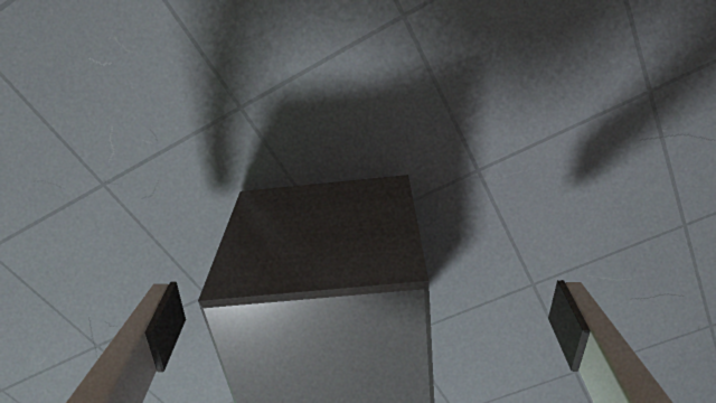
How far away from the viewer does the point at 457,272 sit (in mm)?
179

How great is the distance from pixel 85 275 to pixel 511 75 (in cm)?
15.6

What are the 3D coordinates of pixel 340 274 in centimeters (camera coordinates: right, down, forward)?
(-0.4, 1.7, 11.9)

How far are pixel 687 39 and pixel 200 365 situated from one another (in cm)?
19.8

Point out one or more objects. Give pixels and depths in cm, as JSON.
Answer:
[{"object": "cube", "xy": [322, 296], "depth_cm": 11.5}]

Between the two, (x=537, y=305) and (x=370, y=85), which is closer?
(x=370, y=85)

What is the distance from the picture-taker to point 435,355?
0.656 feet

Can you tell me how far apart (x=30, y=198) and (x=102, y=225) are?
23 millimetres

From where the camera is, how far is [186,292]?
0.183 m

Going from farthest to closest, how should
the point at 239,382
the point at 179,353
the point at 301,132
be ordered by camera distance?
the point at 179,353 → the point at 301,132 → the point at 239,382

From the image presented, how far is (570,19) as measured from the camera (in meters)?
0.135

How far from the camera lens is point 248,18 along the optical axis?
0.134 meters

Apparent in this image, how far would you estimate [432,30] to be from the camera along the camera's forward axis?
0.446 ft

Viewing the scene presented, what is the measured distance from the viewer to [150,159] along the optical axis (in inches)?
6.10

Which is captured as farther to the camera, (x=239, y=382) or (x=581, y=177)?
(x=581, y=177)

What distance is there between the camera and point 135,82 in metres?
0.143

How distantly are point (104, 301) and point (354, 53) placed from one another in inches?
5.02

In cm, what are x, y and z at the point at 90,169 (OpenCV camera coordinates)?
(-8.3, -1.0, 15.7)
